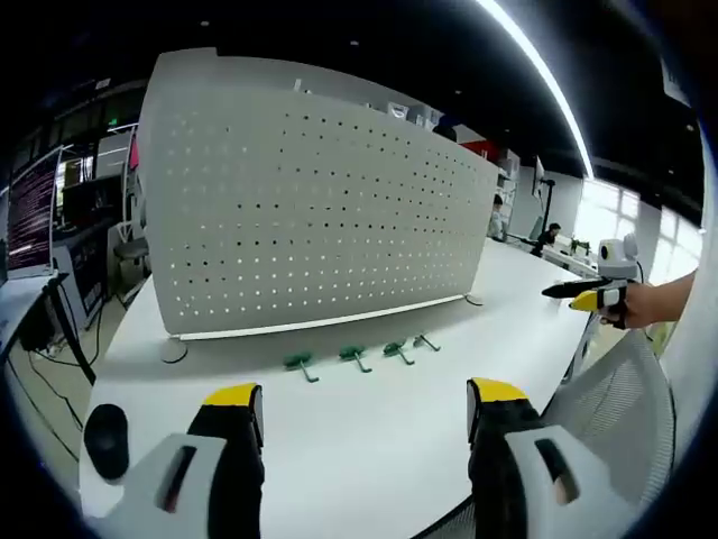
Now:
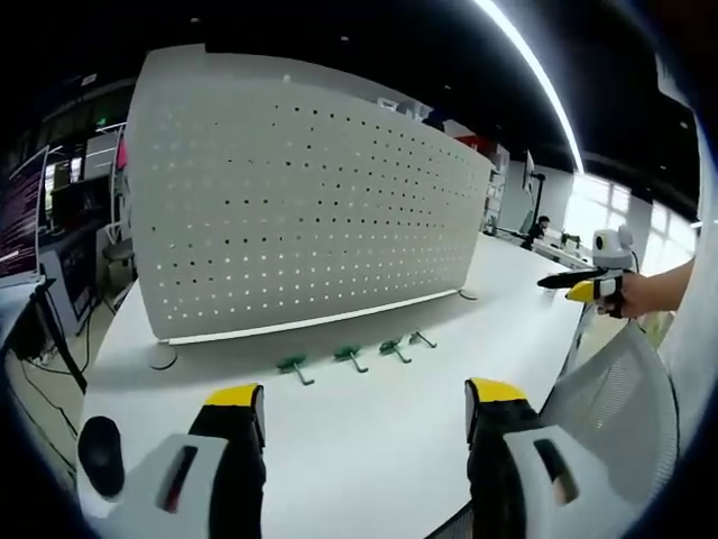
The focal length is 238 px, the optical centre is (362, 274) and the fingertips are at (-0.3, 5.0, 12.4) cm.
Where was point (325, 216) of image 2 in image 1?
[334, 221]
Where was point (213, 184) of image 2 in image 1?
[226, 189]
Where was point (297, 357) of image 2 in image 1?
[303, 356]
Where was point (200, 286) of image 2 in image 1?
[212, 285]
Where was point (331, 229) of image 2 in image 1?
[339, 234]
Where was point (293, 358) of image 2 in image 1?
[299, 357]
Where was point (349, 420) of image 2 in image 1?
[351, 418]
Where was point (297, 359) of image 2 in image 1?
[303, 357]
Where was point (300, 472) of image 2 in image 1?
[300, 466]
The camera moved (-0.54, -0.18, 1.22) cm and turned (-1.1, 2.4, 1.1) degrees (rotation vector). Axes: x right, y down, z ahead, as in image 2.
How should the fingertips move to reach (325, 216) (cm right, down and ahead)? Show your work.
Same point in image 1: (334, 221)
Lens distortion: small
Corrected for the turn = (334, 221) rotated by (1.1, -2.4, -1.1) degrees = (323, 217)
Parallax in x = 323 − 325 = -2 px, too small to triangulate
Depth ≈ 33.7 cm
Right of the camera ≈ -5.4 cm
Down from the camera ≈ -8.6 cm
From the fingertips = (right, down, depth) − fingertips = (-5.4, -8.6, 33.7) − (-0.3, 5.0, 12.4) = (-5.1, -13.6, 21.3) cm
Between the fingers? no
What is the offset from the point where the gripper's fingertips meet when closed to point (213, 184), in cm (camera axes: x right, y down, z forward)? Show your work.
Same point in image 1: (226, 189)
Lens distortion: too large to triangulate
Depth ≈ 23.4 cm
Right of the camera ≈ -18.3 cm
Down from the camera ≈ -11.0 cm
From the fingertips = (right, down, depth) − fingertips = (-18.3, -11.0, 23.4) − (-0.3, 5.0, 12.4) = (-18.0, -16.0, 11.0) cm
Between the fingers? no
